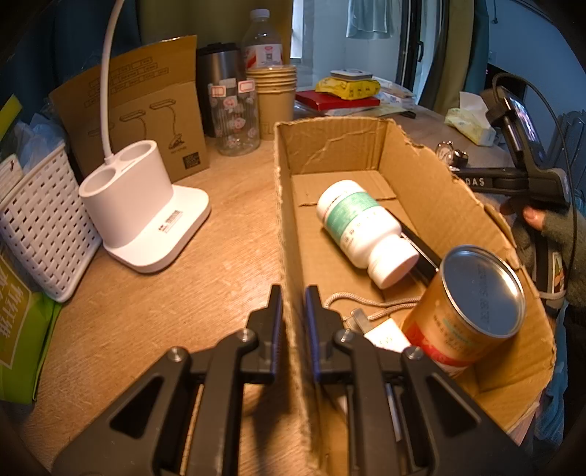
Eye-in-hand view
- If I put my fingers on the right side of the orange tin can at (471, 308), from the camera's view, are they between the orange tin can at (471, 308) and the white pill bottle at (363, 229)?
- No
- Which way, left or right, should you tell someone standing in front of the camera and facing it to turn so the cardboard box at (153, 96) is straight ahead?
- Right
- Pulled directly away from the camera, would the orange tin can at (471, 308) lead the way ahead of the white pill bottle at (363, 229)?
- No
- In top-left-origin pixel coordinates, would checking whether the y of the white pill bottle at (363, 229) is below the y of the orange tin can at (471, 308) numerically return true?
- Yes
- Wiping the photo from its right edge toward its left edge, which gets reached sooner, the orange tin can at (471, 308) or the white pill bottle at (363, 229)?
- The orange tin can
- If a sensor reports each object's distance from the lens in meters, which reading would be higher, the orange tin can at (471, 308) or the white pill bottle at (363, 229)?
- The white pill bottle
